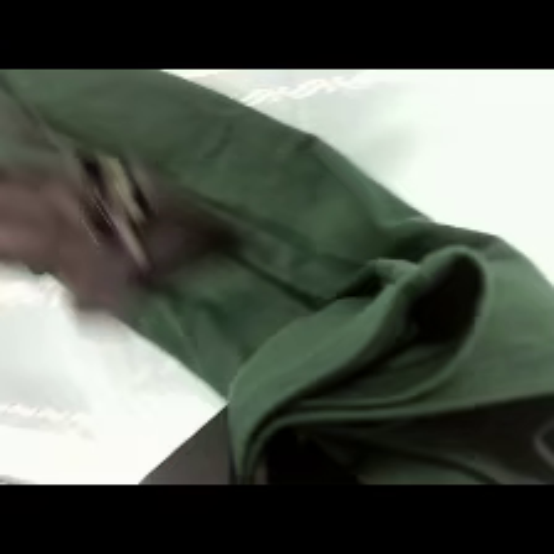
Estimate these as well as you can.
How far do you reckon the spot at (434, 134) is from the spot at (547, 233) (m)?
Answer: 0.081
Let me know the depth of the spot at (434, 134). (Unit: m)
Answer: 0.318
Taking depth into account, what's the distance between the spot at (471, 117) and the spot at (285, 102) (m)?
Answer: 0.109
Need depth of the spot at (421, 87) from the camera. (Unit: m)
Answer: 0.317
I want to know how far the spot at (505, 161) is from the camera. (Unit: m)
Answer: 0.304
Give the depth of the spot at (285, 102) relative to the camera. (Unit: m)
Answer: 0.353
the depth at the spot at (310, 92) (m)?
Answer: 0.345
